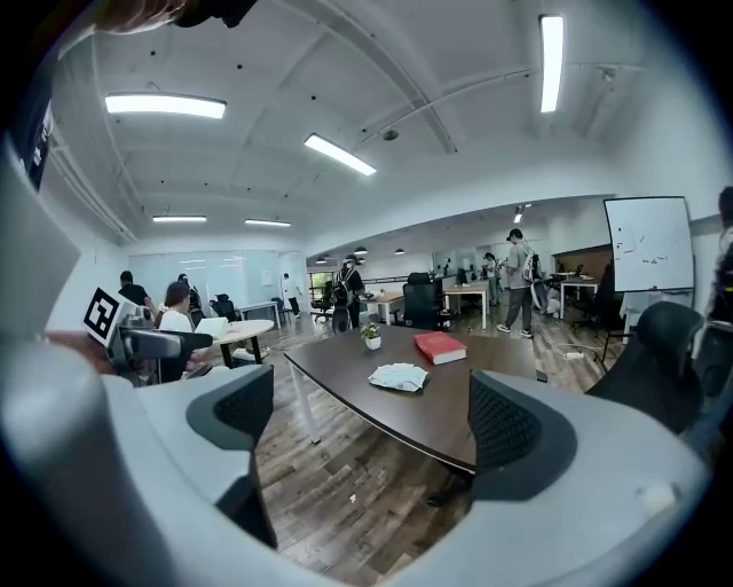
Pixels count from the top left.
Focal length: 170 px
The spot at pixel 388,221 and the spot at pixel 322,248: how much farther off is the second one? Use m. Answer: 1.76 m
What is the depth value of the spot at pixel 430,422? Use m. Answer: 0.39 m
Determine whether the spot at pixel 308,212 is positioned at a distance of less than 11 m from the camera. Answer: Yes
